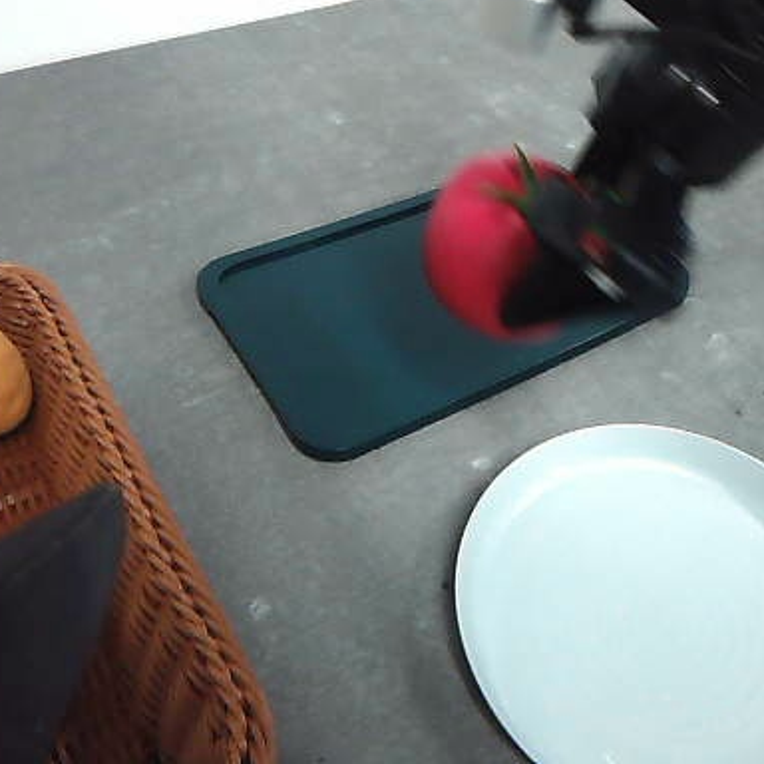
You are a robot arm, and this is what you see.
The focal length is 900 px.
If the plate located at (609,665) is the target, which direction of camera turn would worsen the aim, left or right?
Left
Suppose the robot wants the plate located at (609,665) to leave its view as fast as possible. Should it rotate the camera left or right?
Left
